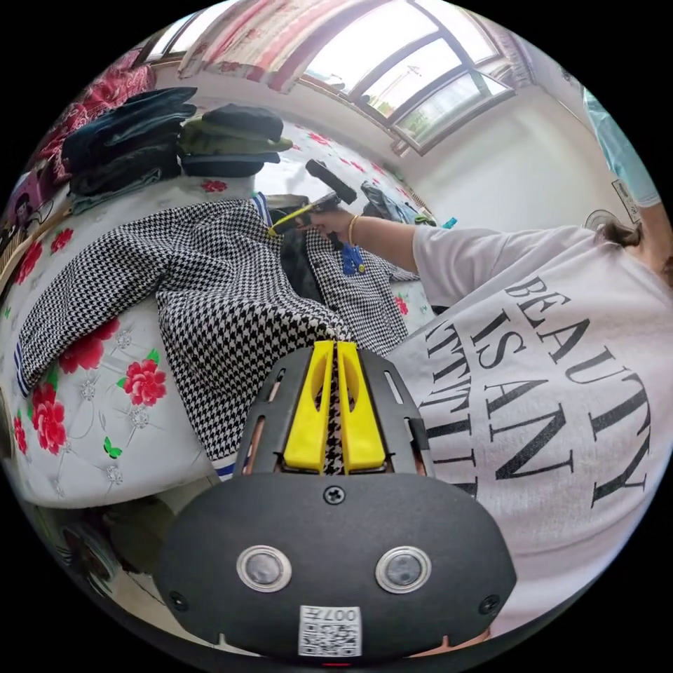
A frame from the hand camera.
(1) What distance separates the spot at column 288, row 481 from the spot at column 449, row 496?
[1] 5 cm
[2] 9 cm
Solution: 1
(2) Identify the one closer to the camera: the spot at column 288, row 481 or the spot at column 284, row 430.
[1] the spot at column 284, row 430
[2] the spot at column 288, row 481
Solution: 2
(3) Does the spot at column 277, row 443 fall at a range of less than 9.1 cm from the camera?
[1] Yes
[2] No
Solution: 1
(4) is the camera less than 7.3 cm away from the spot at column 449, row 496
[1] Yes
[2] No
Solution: 1
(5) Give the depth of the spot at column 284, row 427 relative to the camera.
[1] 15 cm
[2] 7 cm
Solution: 2
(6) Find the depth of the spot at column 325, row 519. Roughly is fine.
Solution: 4 cm
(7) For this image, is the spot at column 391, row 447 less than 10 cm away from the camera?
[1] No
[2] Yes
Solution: 2
